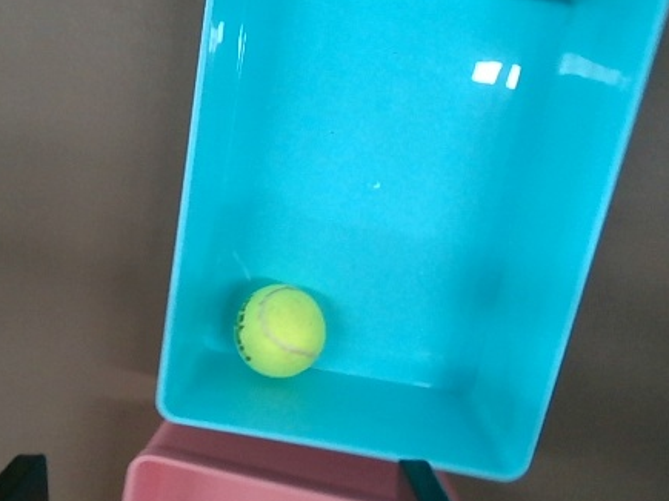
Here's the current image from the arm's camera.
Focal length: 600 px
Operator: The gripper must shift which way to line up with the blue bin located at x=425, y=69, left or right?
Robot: Right.
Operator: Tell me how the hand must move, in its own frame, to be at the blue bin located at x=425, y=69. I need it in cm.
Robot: 12.4 cm to the right, 16.0 cm up, 27.0 cm forward.
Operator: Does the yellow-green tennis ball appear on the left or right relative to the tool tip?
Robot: Right.
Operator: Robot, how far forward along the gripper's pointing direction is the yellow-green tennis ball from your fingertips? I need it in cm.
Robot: 24.3 cm.
